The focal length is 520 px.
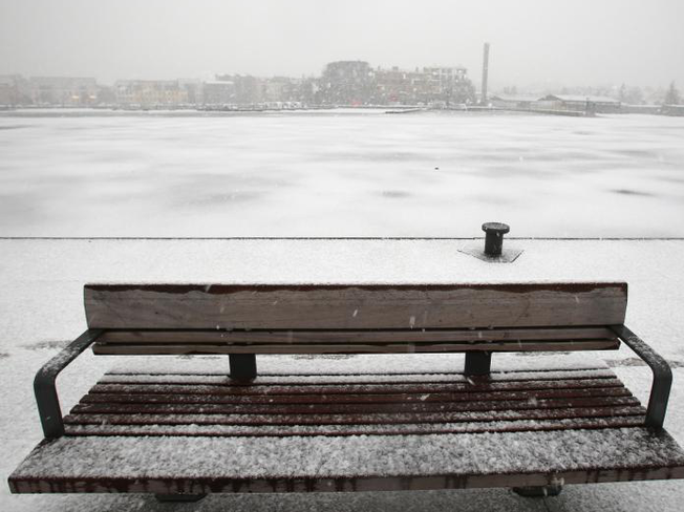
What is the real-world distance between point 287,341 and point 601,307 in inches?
61.2

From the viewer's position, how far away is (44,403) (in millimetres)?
2206

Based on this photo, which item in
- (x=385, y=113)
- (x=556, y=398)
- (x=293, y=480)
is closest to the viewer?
(x=293, y=480)

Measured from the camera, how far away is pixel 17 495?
2630 mm

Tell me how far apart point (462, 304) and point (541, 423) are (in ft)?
2.10

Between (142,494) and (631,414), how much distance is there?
7.93 ft

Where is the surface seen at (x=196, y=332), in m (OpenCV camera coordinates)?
(-0.72, 0.38, 2.58)

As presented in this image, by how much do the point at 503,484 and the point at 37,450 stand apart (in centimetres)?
195

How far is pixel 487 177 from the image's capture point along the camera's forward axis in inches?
477

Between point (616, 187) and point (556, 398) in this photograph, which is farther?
point (616, 187)

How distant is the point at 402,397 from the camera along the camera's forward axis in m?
2.54

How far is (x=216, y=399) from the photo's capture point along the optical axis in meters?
2.53

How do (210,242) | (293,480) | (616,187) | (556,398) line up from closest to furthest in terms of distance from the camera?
(293,480)
(556,398)
(210,242)
(616,187)

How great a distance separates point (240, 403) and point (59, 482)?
79 centimetres

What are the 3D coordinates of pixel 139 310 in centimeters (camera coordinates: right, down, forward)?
(-98, 26, 253)

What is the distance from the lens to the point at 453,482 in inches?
82.2

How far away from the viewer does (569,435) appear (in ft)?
7.41

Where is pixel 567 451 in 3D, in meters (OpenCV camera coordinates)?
(0.95, 0.83, 2.17)

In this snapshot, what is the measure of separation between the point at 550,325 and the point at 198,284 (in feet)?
5.69

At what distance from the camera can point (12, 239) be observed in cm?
727

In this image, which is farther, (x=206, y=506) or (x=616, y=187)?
(x=616, y=187)

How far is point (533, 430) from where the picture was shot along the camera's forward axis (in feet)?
7.53

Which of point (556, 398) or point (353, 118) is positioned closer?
point (556, 398)
